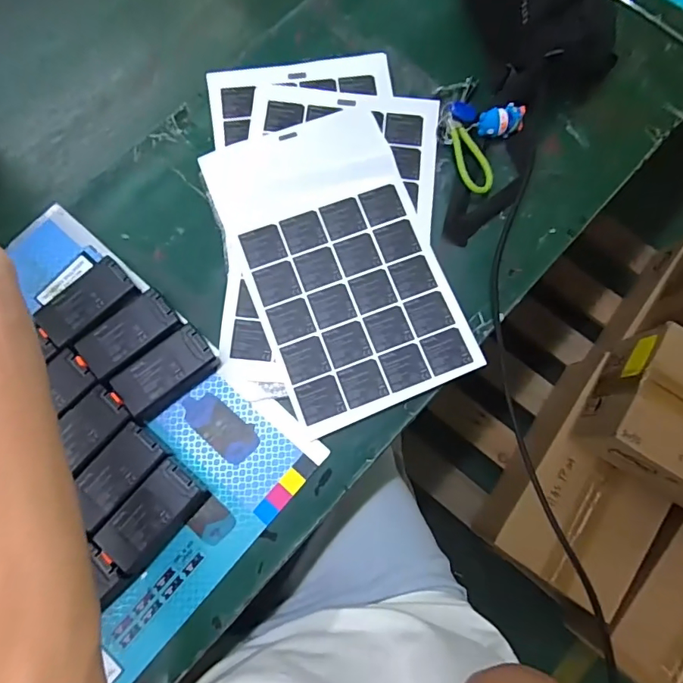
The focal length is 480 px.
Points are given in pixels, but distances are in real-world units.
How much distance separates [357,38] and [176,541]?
55.2cm

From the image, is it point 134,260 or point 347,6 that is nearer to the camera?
point 134,260

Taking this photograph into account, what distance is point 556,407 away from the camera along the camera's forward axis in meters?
1.012

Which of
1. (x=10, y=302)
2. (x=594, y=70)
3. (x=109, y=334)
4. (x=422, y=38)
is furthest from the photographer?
(x=422, y=38)

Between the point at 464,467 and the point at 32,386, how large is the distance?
0.904 m

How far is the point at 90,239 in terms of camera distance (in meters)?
0.484

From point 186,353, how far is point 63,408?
0.116 metres

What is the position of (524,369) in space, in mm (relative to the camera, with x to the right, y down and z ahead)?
(416, 63, 1094)

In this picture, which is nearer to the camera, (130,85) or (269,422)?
(269,422)

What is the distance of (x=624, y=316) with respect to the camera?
1.011m

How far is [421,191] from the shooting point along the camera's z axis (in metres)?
0.488

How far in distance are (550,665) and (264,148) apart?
1.145 metres

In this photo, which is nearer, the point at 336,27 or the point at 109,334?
the point at 109,334

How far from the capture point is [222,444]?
442mm

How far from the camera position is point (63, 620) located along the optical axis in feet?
0.931

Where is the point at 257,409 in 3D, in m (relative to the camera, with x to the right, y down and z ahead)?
(-0.079, 0.063, 0.449)

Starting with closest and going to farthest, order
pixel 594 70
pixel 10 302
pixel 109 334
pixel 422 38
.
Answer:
pixel 10 302 → pixel 109 334 → pixel 594 70 → pixel 422 38

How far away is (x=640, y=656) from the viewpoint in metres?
0.838

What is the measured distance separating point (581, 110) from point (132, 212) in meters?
0.486

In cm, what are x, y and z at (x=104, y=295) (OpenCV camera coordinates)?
(-21.8, -4.2, 44.3)

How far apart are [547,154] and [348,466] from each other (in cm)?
37.7

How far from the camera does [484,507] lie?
1.030 metres

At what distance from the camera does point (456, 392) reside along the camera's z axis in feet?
3.474
